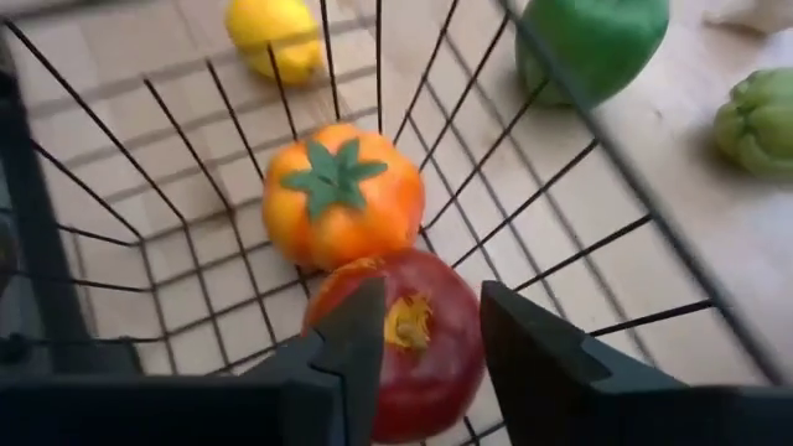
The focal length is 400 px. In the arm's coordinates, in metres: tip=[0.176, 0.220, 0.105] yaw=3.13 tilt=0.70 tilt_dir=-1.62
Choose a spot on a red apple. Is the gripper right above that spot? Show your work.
Red apple: pixel (409, 353)
Where the gripper would land: (425, 310)
Error right in the image ≈ -0.006 m
Error up in the image ≈ -0.015 m
Image right, in the arm's axes = (cos(yaw), sin(yaw)) = (cos(3.13), sin(3.13)) = (-1.000, 0.012)
Image up, in the arm's axes = (-sin(yaw), cos(yaw)) = (-0.012, -1.000)
Move = error right · image right + error up · image up = -0.006 · (-1.000, 0.012) + (-0.015) · (-0.012, -1.000) = (0.006, 0.015) m
Target = tip + move = (0.176, 0.220) + (0.006, 0.015) = (0.182, 0.235) m
Distance to move = √(0.006² + 0.015²) = 0.016 m
Lined up (within 0.02 m)? 0.016 < 0.02, so yes
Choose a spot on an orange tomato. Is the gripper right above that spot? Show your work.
Orange tomato: pixel (341, 203)
Where the gripper would land: (425, 310)
Error right in the image ≈ -0.035 m
Error up in the image ≈ 0.049 m
Image right, in the arm's axes = (cos(yaw), sin(yaw)) = (cos(3.13), sin(3.13)) = (-1.000, 0.012)
Image up, in the arm's axes = (-sin(yaw), cos(yaw)) = (-0.012, -1.000)
Move = error right · image right + error up · image up = -0.035 · (-1.000, 0.012) + 0.049 · (-0.012, -1.000) = (0.034, -0.049) m
Target = tip + move = (0.176, 0.220) + (0.034, -0.049) = (0.210, 0.171) m
Distance to move = √(0.034² + (-0.049)²) = 0.060 m
Lined up (within 0.02 m)? 0.060 ≥ 0.02, so no
